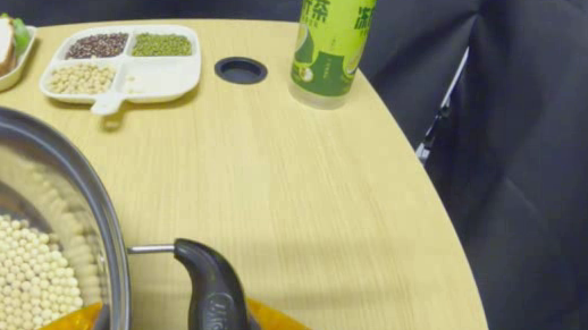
Relative to the camera, is the spot at (464, 116) nearer than the spot at (225, 242)?
Answer:
No.
Pick the nearer of the spot at (242, 314) and the spot at (305, 124).
Answer:
The spot at (242, 314).
Estimate the camera's range to the spot at (266, 259). No need to be exact. Say it as you would aloud.
Answer:
Twenty-three centimetres.
How far from the camera would you say the spot at (350, 230) is? No need to be exact. Say it as you would aloud.
Answer:
Twenty-six centimetres.
What's the depth to the spot at (39, 112)? No need to be exact. Say it as you would aloud.
Answer:
Twenty-eight centimetres.
how far the spot at (464, 116) from the spot at (305, 124)
No need to be exact. Say it as you would aloud.
Answer:
Sixty-three centimetres.
Using depth, how far is the spot at (242, 314) from the spot at (350, 230)? No need to be exact. Say it as you would aloud.
Answer:
Sixteen centimetres.
